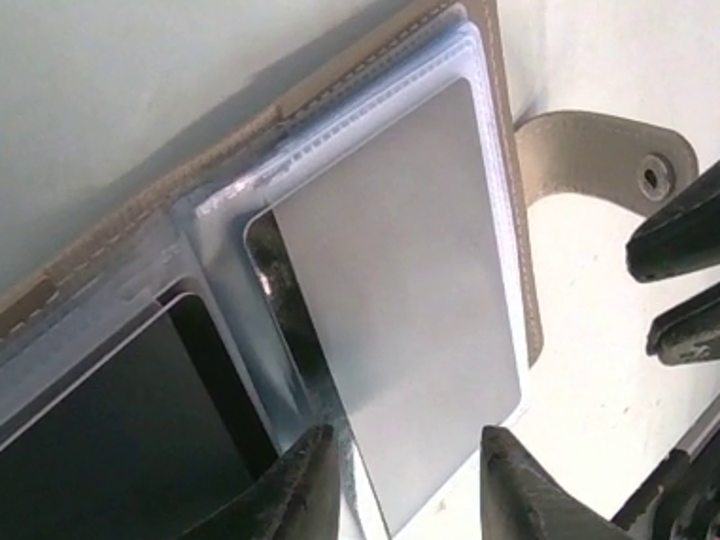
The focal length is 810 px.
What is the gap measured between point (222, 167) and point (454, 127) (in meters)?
0.050

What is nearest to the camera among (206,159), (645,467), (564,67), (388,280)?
(206,159)

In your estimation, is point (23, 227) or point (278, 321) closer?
point (23, 227)

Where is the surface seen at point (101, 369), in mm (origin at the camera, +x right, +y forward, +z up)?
(-34, 108, -13)

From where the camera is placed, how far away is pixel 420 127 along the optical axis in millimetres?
147

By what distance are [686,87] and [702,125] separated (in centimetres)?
2.6

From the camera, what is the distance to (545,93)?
0.194 meters

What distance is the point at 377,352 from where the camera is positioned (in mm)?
152

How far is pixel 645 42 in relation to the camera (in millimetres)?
228

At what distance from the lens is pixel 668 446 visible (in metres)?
0.355

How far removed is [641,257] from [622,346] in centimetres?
16.6

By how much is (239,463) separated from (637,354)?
202mm

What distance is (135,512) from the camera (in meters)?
0.117

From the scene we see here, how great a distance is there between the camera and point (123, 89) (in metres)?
0.114

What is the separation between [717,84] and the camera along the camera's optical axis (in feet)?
0.910

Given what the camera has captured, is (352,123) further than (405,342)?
No

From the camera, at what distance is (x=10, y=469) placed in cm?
10.1

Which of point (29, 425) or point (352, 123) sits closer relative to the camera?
point (29, 425)

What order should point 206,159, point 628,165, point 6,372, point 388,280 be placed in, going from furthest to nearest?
point 628,165
point 388,280
point 206,159
point 6,372

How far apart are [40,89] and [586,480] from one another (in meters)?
0.240

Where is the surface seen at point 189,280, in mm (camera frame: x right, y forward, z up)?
(-24, 117, -2)

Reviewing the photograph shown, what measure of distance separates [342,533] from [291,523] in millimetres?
69

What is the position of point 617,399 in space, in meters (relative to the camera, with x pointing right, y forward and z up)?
(0.094, 0.288, -0.047)
